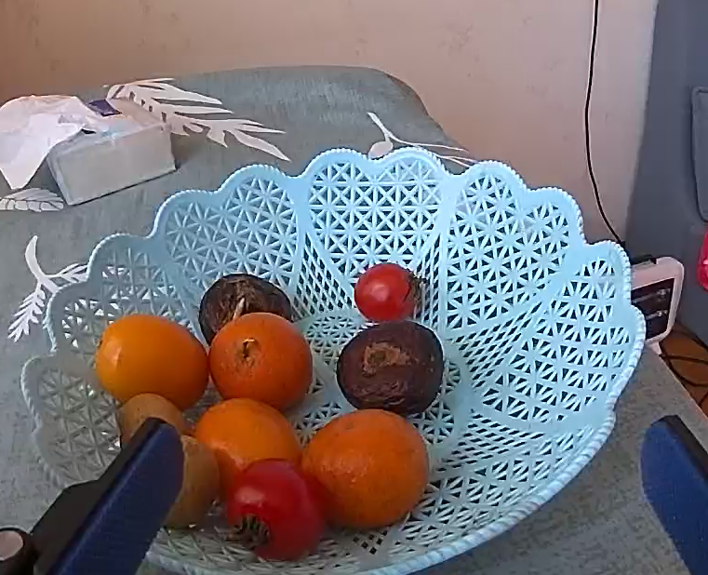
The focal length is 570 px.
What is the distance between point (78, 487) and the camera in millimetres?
85

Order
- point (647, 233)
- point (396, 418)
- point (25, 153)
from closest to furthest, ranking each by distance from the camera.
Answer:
1. point (396, 418)
2. point (25, 153)
3. point (647, 233)

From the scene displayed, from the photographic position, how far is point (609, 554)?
149 mm

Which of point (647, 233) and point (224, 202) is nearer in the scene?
point (224, 202)

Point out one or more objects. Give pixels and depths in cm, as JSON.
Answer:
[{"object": "fruit basket", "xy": [507, 250], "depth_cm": 24.1}]

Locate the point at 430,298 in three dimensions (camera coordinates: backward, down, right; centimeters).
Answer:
(-26.1, 0.5, 3.5)

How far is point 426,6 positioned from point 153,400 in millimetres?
1154

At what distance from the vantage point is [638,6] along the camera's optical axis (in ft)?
3.915

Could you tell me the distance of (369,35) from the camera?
1129 mm

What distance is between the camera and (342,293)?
10.82 inches

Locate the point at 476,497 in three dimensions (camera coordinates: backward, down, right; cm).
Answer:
(-16.2, 6.4, 3.6)

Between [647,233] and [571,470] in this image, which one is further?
[647,233]

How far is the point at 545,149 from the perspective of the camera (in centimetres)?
136.7

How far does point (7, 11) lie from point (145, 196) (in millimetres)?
933

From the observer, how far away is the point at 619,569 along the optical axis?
14.3 centimetres

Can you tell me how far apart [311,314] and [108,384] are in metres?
0.106

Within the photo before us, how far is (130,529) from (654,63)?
5.102 ft

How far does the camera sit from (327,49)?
112.9cm
